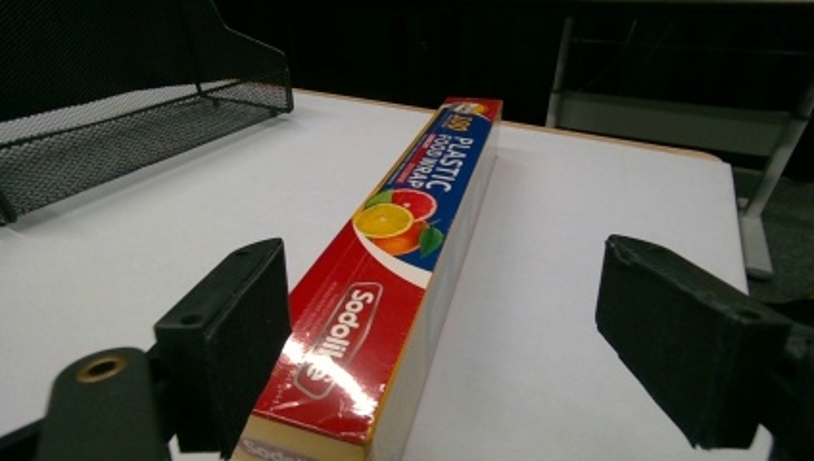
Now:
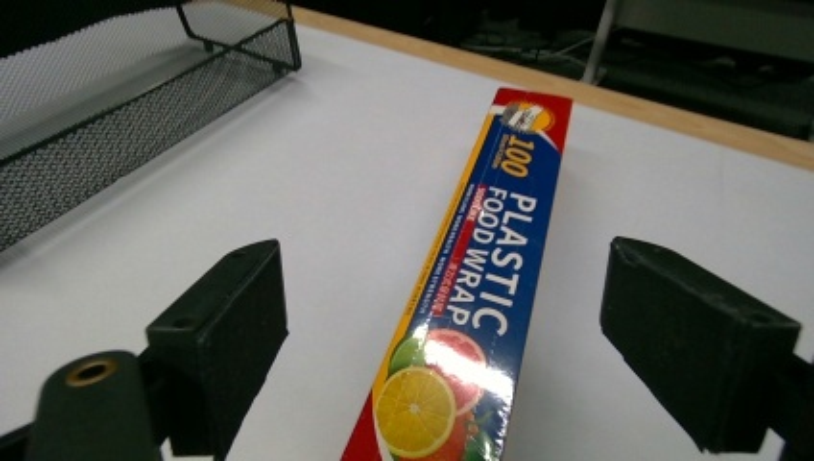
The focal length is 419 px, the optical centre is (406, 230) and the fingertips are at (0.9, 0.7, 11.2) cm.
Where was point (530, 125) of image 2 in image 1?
[470, 111]
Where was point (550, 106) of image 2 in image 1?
[484, 103]
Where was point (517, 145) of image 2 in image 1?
[460, 118]
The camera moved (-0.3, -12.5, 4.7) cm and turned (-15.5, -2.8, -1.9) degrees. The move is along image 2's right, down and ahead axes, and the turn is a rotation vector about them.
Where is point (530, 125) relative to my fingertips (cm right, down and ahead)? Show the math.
Same point in image 1: (470, 111)
Lens distortion: small
Corrected for the turn = (470, 111) rotated by (15.5, 2.8, 1.9) degrees = (507, -24)
Parallax in y = -24 - 125 = -149 px
Pixels from centre = -24 - 230 = -254 px
Depth = (focal length * move down - pixels from centre * move ahead) / parallax = (419 * (-12.5) - (-254) * 4.7) / (-149) = (-5237.5 - (-1193.8)) / (-149) = -4043.7 / (-149) = 27.1 cm
Right of the camera = (x - centre x) * depth / focal length = (530 - 406) * 27.1 / 419 = 8.0 cm
Down from the camera = (y - centre y) * depth / focal length = (125 - 230) * 27.1 / 419 = -6.8 cm
From the fingertips = (right, down, depth) - fingertips = (8.0, -6.8, 27.1) - (0.9, 0.7, 11.2) = (7.1, -7.5, 15.9) cm
If I closed now, would that point be between the fingertips? no
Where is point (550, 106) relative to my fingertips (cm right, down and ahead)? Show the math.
Same point in image 1: (484, 103)
Lens distortion: small
Corrected for the turn = (484, 103) rotated by (15.5, 2.8, 1.9) degrees = (524, -34)
Parallax in y = -34 - 106 = -140 px
Pixels from centre = -34 - 230 = -264 px
Depth = (focal length * move down - pixels from centre * move ahead) / parallax = (419 * (-12.5) - (-264) * 4.7) / (-140) = (-5237.5 - (-1240.8)) / (-140) = -3996.7 / (-140) = 28.5 cm
Right of the camera = (x - centre x) * depth / focal length = (550 - 406) * 28.5 / 419 = 9.8 cm
Down from the camera = (y - centre y) * depth / focal length = (106 - 230) * 28.5 / 419 = -8.4 cm
From the fingertips = (right, down, depth) - fingertips = (9.8, -8.4, 28.5) - (0.9, 0.7, 11.2) = (8.9, -9.1, 17.3) cm
If I closed now, would that point be between the fingertips? no
